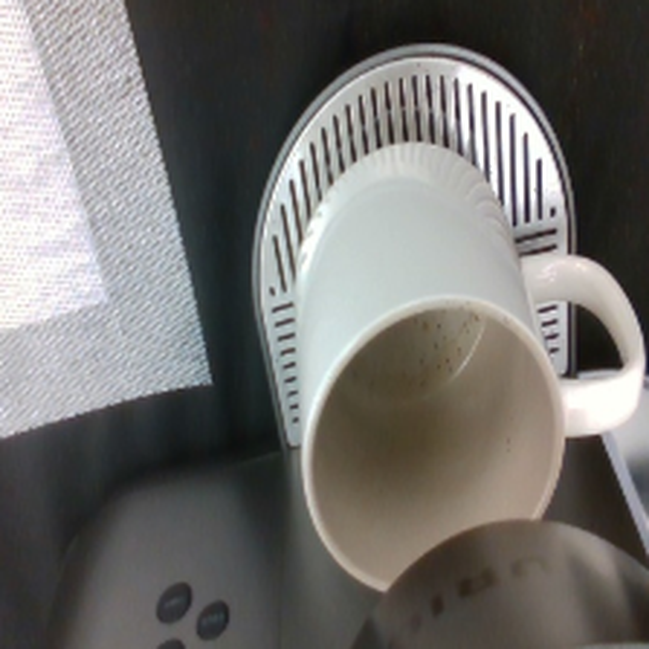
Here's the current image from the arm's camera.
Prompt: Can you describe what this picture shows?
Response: A white mug sits on a slotted metal grille on a dark surface, with a pale textured cloth or mat to the left and dark grey equipment along the bottom edge.

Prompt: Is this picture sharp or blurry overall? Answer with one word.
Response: Blurry

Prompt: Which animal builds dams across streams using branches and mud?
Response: Beavers build dams across streams using branches and mud.

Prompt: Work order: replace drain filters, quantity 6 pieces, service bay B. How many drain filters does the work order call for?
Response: The work order calls for 6 pieces.

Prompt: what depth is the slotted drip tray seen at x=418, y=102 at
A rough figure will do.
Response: Approximately 302mm.

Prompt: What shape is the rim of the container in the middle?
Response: The rim is round.

